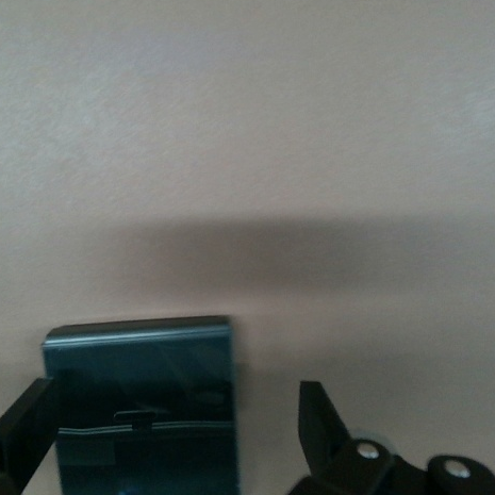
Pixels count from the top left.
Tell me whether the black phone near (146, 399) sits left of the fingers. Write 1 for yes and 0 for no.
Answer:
1
